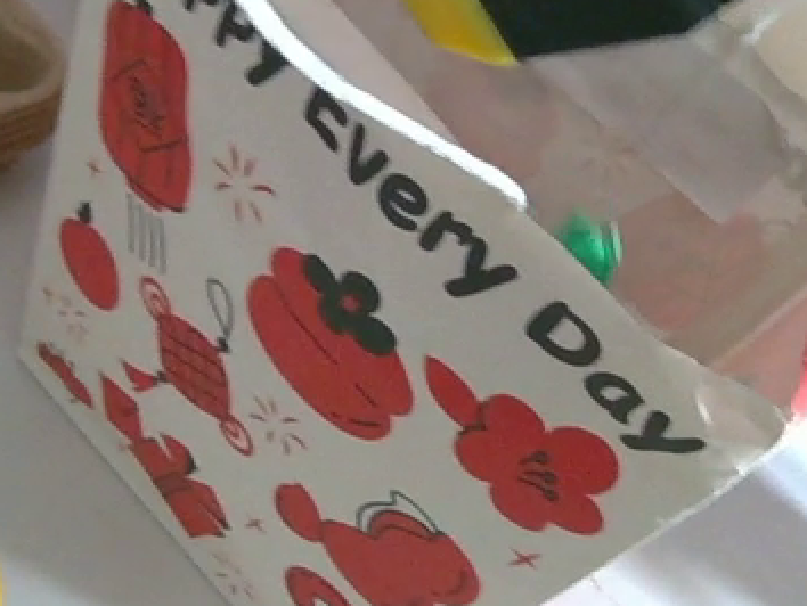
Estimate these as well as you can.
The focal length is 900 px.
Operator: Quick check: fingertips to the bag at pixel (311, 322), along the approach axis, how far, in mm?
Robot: 132 millimetres
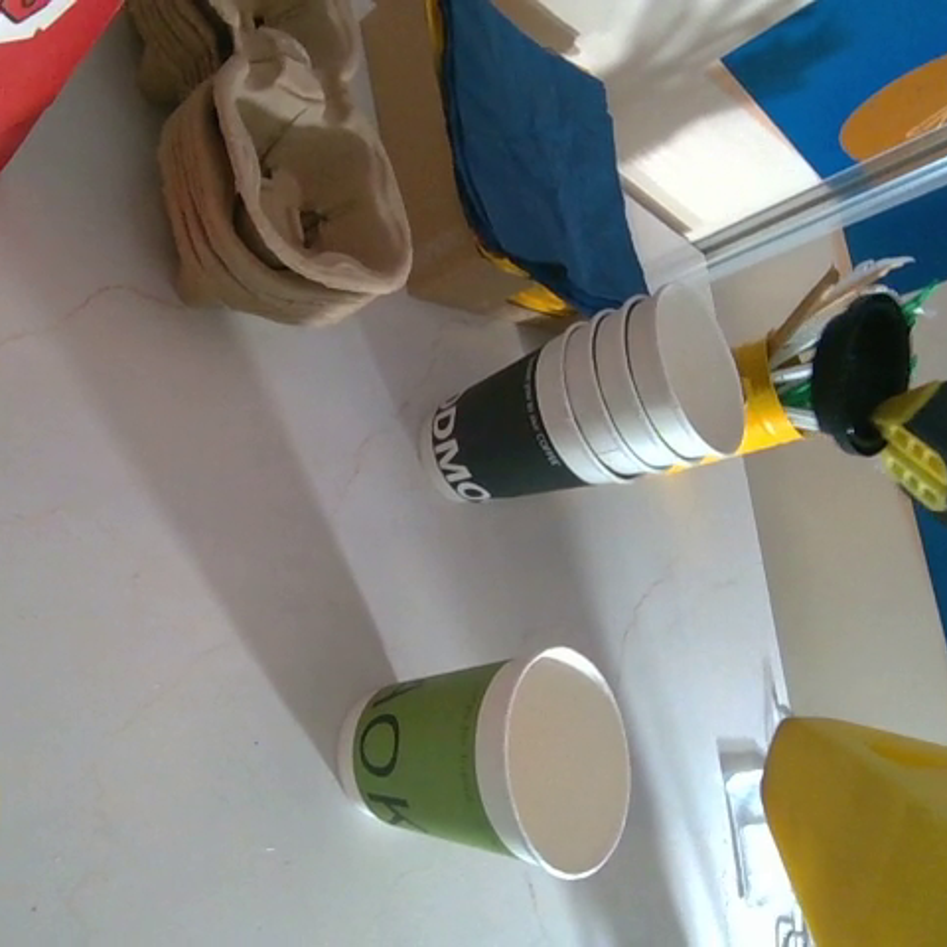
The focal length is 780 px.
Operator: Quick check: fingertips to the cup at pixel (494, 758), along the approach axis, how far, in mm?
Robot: 144 millimetres
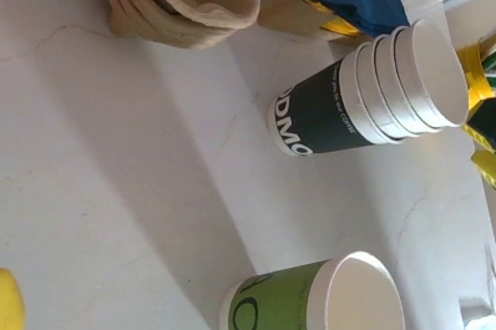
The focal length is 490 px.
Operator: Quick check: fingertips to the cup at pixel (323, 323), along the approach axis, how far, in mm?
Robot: 130 millimetres
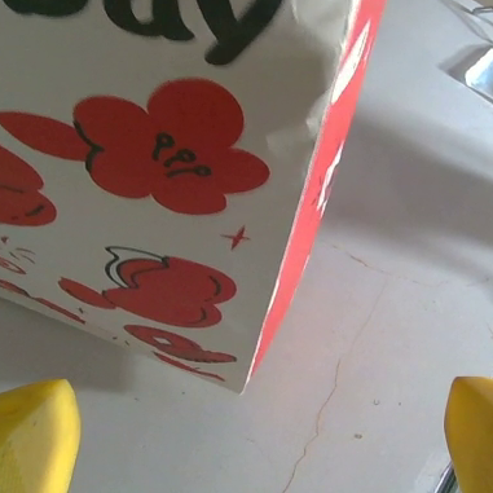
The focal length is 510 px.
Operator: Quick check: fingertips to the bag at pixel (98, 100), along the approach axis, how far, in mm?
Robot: 32 millimetres
